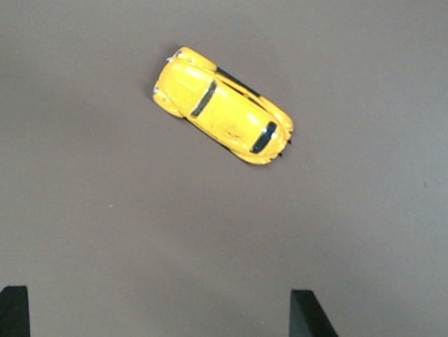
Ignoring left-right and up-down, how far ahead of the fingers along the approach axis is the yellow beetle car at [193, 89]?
16.0 centimeters.
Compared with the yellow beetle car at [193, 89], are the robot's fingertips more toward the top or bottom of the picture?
Bottom.
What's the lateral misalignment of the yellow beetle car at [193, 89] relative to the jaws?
1.3 centimeters right.
